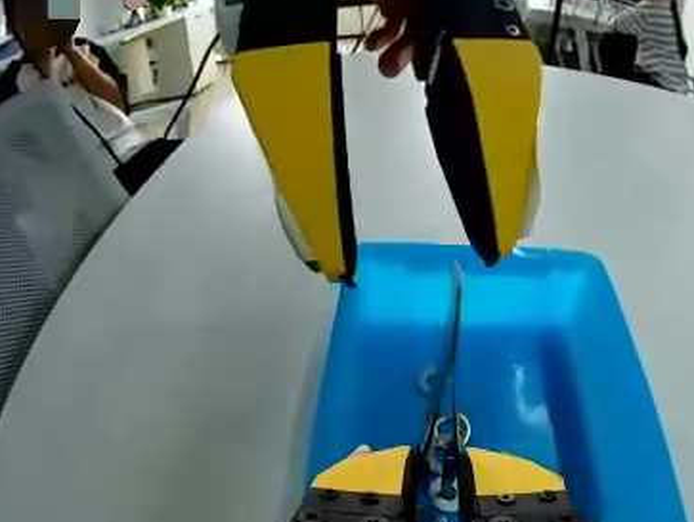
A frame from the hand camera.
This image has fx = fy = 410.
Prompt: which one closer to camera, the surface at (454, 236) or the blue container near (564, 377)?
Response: the blue container near (564, 377)

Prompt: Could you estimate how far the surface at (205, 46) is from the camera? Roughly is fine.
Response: 304 cm

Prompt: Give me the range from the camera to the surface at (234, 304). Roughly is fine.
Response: 24 cm

